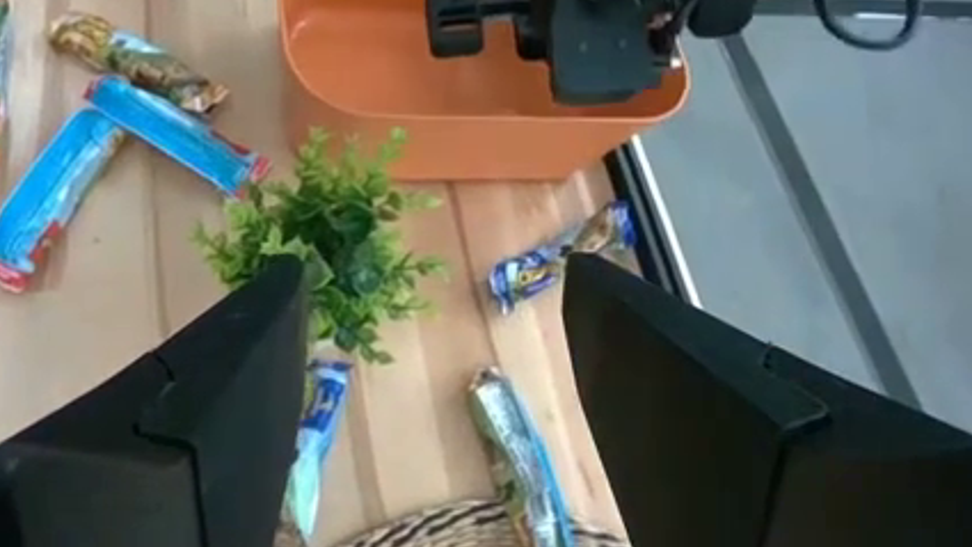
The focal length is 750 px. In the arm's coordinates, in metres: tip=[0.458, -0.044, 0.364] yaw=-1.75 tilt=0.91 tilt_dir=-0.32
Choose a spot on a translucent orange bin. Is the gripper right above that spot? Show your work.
Translucent orange bin: pixel (490, 133)
Where the gripper would land: (280, 527)
Gap right in the image ≈ 0.109 m
Gap up in the image ≈ 0.218 m
Image right, in the arm's axes = (cos(yaw), sin(yaw)) = (cos(-1.75), sin(-1.75)) = (-0.178, -0.984)
Image up, in the arm's axes = (-sin(yaw), cos(yaw)) = (0.984, -0.178)
Move = gap right × image right + gap up × image up = 0.109 × (-0.178, -0.984) + 0.218 × (0.984, -0.178) = (0.195, -0.146) m
Goal = tip + move = (0.458, -0.044) + (0.195, -0.146) = (0.653, -0.190) m
Distance to move = √(0.195² + (-0.146)²) = 0.244 m
Lined up (within 0.02 m)? 0.244 ≥ 0.02, so no
